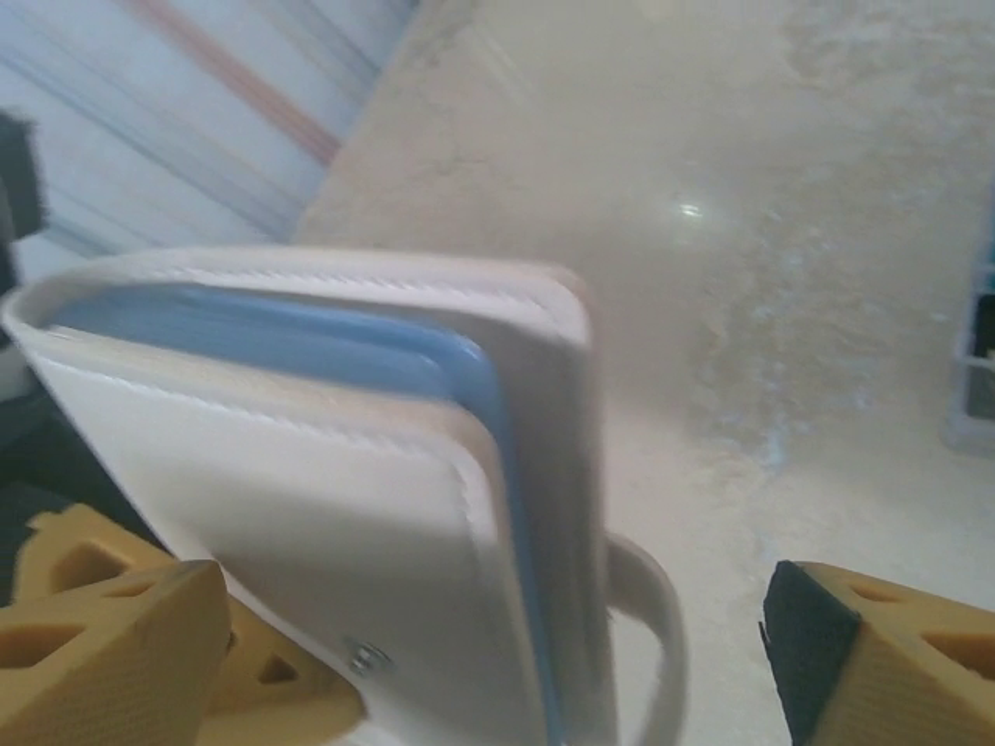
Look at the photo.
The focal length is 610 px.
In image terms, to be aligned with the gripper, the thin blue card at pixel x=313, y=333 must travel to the right.
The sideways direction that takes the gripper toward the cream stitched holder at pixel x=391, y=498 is left.
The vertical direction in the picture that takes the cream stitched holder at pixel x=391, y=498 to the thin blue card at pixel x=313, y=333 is up.
